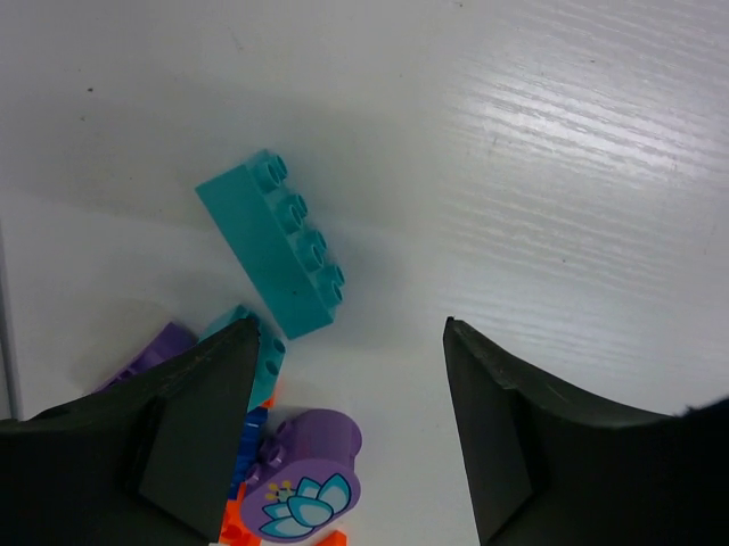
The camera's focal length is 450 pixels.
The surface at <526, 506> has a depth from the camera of 7.4 cm.
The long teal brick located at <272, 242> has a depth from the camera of 14.9 cm.
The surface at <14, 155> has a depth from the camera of 16.9 cm.
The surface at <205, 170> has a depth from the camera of 17.1 cm.
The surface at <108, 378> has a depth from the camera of 21.1 cm.
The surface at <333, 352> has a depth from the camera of 20.3 cm.
